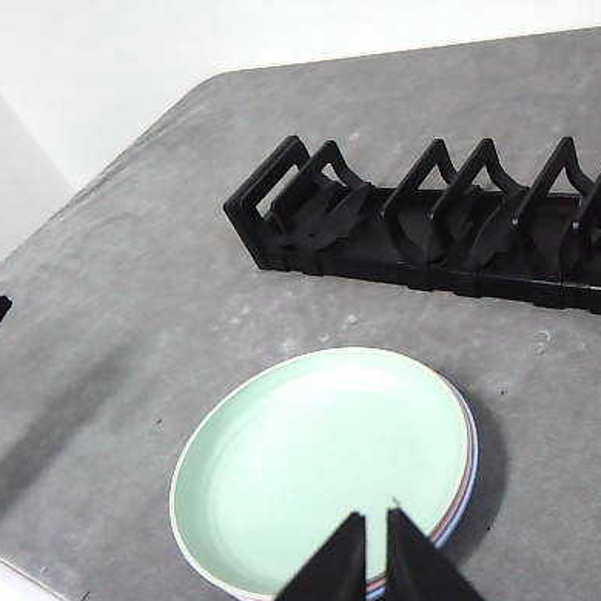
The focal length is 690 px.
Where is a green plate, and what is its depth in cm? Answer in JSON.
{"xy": [338, 432], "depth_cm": 50.0}
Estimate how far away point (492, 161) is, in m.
0.581
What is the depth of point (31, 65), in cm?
142.1
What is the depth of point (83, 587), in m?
0.503
